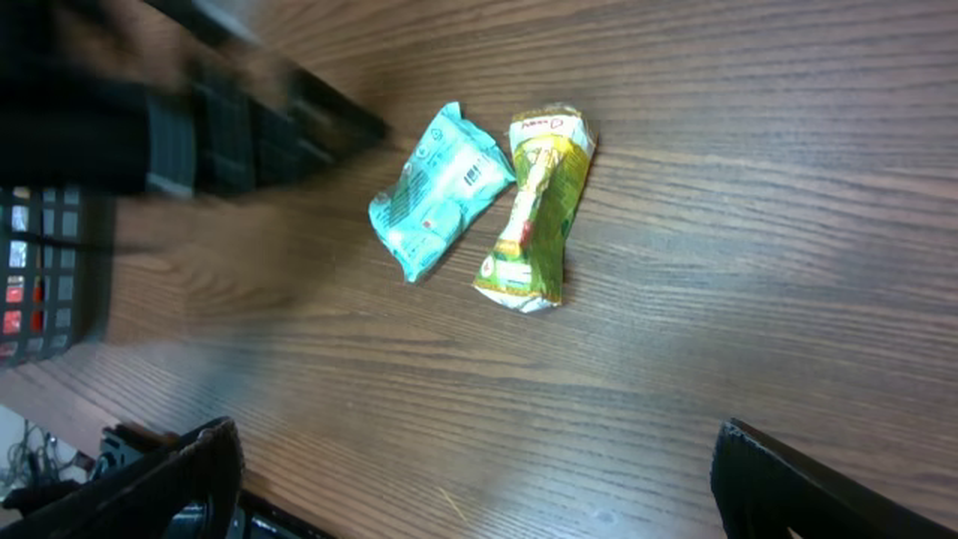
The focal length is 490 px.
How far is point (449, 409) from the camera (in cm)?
39.4
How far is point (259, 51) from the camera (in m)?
0.50
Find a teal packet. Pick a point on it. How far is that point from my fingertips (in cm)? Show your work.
Where the fingertips would meet: at (473, 445), depth ≈ 9.5 cm
Teal packet: at (457, 171), depth ≈ 36.9 cm
Forward = object depth - fingertip depth = 36.9 - 9.5 = 27.4 cm
Right of the fingertips ≈ -1.3 cm
Down from the fingertips ≈ -10.7 cm
Distance = sqrt(forward^2 + right^2 + down^2) = sqrt(27.4^2 + (-1.3)^2 + (-10.7)^2) = 29.4 cm
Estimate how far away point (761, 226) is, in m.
0.30
